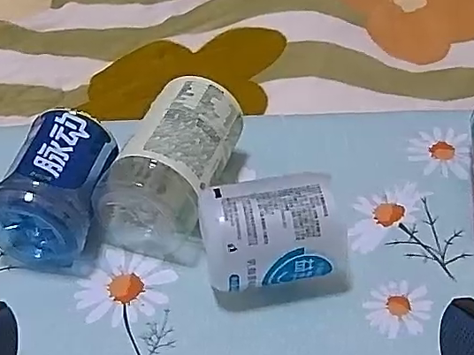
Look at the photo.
Question: Turn the photo upside down with a half-turn. Is the blue-label cup located at [52, 188] then to the right or left of the green-label cup located at [172, 177]?
Answer: Right.

Question: If the arms must not cross, with one working from the image's left and the other from its right, which object goes to the right arm, the green-label cup located at [172, 177] or the blue-label cup located at [52, 188]?
Answer: The green-label cup.

